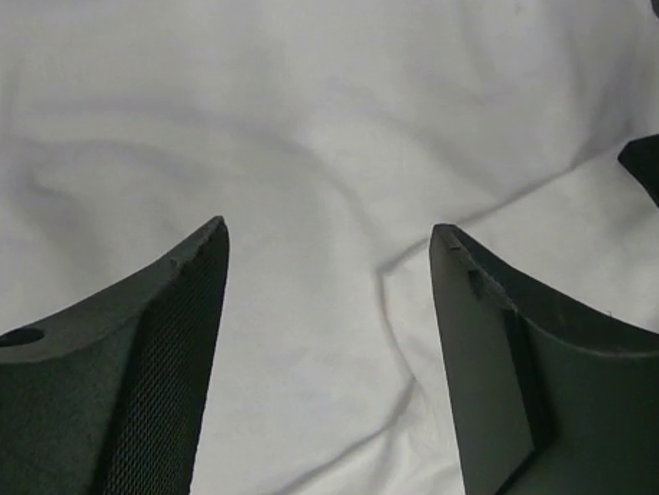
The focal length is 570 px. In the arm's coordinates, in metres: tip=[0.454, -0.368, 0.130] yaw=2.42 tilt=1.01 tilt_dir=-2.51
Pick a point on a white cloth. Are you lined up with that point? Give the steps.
White cloth: at (337, 33)
Spot straight below the gripper: (257, 229)
Error right in the image ≈ 0.035 m
Error up in the image ≈ 0.092 m
Image right, in the arm's axes = (cos(yaw), sin(yaw)) = (cos(2.42), sin(2.42)) = (-0.751, 0.661)
Image up, in the arm's axes = (-sin(yaw), cos(yaw)) = (-0.661, -0.751)
Move = error right × image right + error up × image up = 0.035 × (-0.751, 0.661) + 0.092 × (-0.661, -0.751) = (-0.087, -0.046) m
New position = tip + move = (0.454, -0.368) + (-0.087, -0.046) = (0.367, -0.414) m
Length of the move = √((-0.087)² + (-0.046)²) = 0.098 m
Lined up (within 0.02 m)? 0.098 ≥ 0.02, so no
